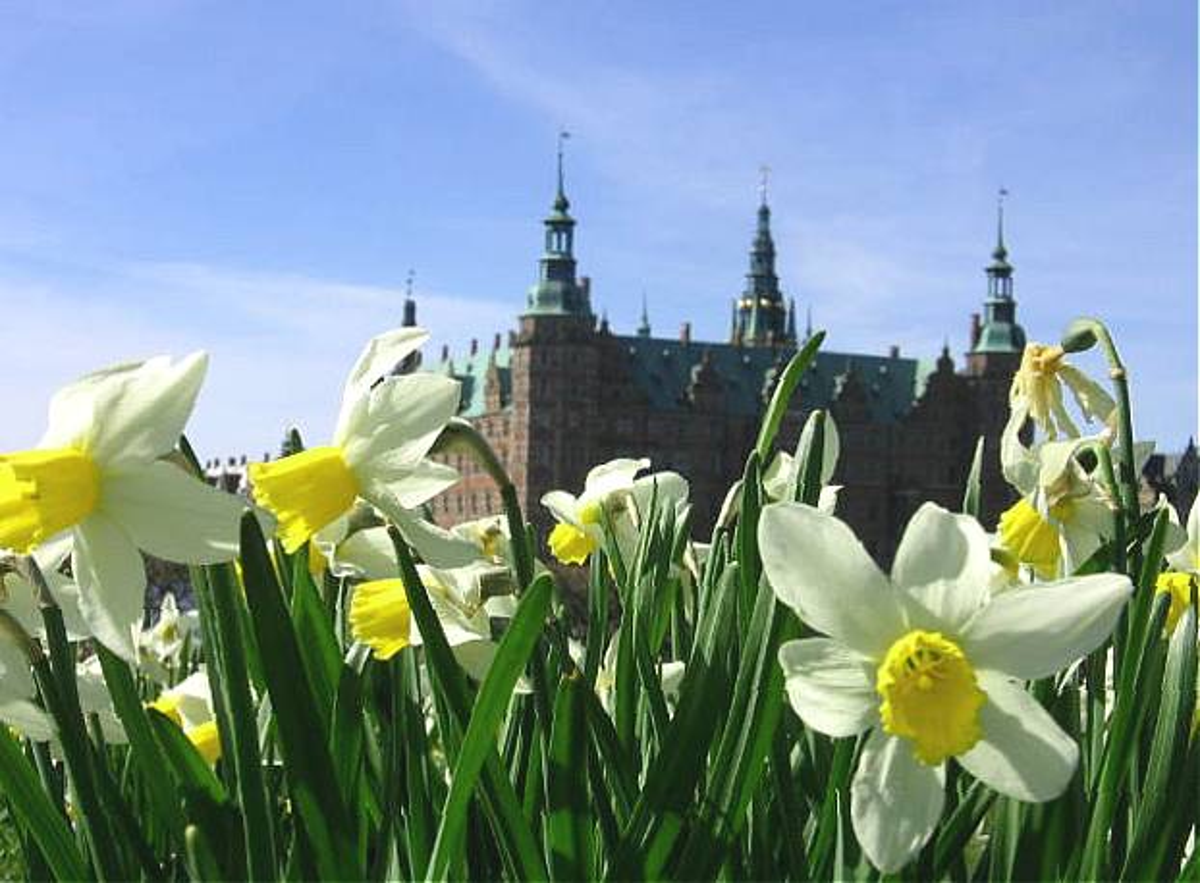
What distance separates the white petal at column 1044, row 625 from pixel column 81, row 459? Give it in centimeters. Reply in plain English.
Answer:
About 21.0cm, straight-line.
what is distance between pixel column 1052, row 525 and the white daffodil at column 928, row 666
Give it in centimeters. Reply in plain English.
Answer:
It's about 13.3cm.
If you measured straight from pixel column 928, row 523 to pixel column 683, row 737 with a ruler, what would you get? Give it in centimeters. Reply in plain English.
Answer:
They're about 8.0cm apart.
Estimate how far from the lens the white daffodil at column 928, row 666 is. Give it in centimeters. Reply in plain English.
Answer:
51.2cm, roughly.
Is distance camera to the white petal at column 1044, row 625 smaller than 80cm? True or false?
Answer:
True
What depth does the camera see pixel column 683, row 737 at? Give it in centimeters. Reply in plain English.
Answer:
Its depth is about 55.8cm.
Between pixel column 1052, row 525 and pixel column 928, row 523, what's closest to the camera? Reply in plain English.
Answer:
Pixel column 928, row 523 is nearer the lens.
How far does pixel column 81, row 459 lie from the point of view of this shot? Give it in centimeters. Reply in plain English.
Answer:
It's about 53.2cm away.
